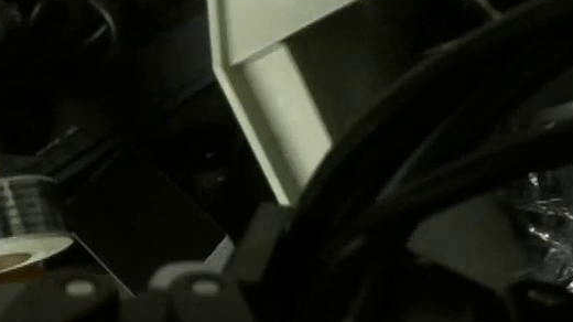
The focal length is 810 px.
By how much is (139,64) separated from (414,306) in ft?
0.731

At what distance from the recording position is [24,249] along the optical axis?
0.259 m

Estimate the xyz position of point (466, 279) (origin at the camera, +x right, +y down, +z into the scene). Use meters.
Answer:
(0.029, 0.019, 0.137)

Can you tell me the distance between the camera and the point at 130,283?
0.331 metres

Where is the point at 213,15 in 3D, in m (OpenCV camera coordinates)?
(-0.020, -0.039, 0.220)

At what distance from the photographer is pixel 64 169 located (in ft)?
1.110

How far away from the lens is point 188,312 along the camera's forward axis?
11.5cm

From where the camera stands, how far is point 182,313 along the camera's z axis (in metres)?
0.114

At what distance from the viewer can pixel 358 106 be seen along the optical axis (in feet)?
0.787

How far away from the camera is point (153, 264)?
1.101 feet

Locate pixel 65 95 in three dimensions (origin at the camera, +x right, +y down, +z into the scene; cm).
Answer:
(-9.3, -2.8, 33.2)

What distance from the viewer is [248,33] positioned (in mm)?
217

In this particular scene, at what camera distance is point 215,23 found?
0.721 feet
